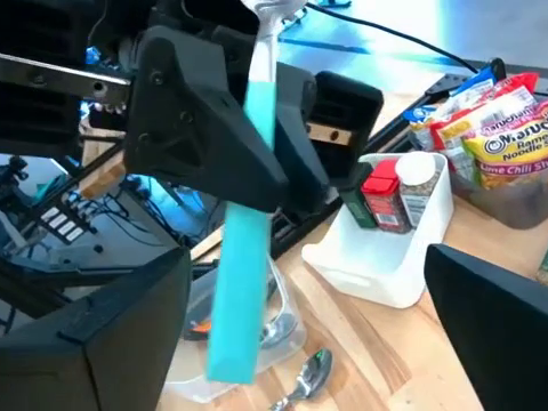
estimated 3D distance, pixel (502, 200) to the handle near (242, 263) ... 16 inches
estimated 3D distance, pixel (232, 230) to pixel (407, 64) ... 107 inches
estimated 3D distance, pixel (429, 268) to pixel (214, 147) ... 3 inches
